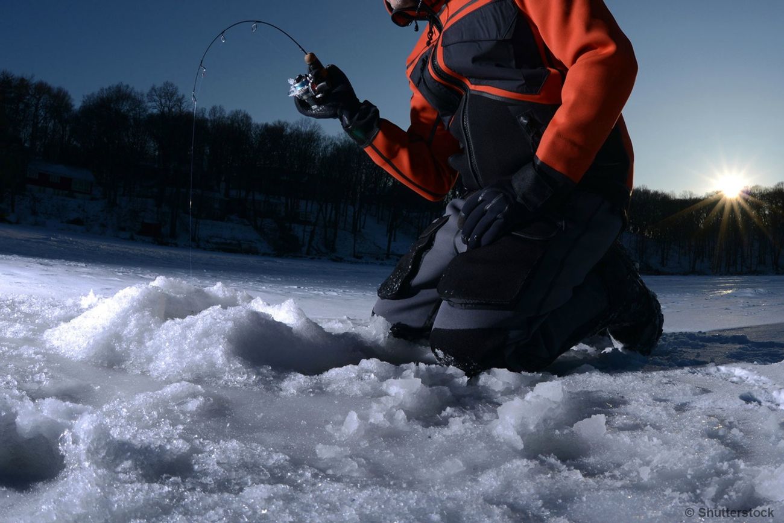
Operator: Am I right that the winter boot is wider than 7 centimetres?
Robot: yes
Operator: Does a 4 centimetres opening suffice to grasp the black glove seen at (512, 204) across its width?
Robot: no
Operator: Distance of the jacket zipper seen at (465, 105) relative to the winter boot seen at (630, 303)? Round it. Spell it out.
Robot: sixty-one centimetres
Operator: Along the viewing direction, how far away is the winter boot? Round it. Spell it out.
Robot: one hundred seventy-three centimetres
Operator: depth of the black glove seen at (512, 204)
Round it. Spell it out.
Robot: one hundred fifty-four centimetres
